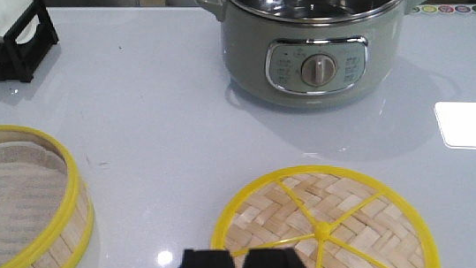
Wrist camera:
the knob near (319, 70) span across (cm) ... 4
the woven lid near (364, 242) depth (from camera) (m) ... 0.41
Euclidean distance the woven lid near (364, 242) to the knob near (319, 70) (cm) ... 21
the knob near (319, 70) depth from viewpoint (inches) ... 20
